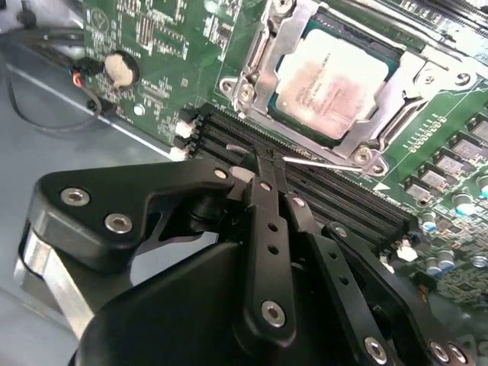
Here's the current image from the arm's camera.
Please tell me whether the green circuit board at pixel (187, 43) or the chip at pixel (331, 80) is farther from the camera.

The green circuit board

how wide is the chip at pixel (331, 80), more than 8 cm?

No

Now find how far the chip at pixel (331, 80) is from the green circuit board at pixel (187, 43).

About 7.9 cm

